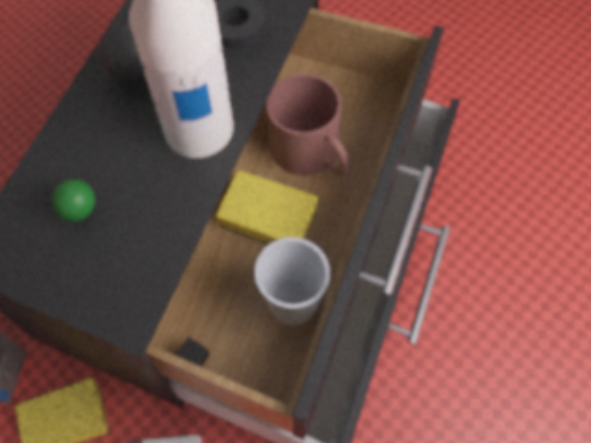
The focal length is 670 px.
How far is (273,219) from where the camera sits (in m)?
0.79

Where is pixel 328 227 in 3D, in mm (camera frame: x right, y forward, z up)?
(38, 817, -5)

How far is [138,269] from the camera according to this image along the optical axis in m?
0.66

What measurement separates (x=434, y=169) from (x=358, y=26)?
20.0 centimetres

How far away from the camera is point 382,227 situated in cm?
95.5

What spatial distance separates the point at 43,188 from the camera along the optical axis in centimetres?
70.1

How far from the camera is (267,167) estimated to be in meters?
0.85

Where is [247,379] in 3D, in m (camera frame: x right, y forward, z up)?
(-0.053, 0.743, -0.167)

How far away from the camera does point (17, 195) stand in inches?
27.46

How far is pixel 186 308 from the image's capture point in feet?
2.54

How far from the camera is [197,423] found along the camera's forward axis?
2.797ft

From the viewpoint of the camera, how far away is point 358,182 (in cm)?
84.3

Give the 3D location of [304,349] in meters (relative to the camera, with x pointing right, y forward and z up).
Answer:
(0.008, 0.757, -0.137)
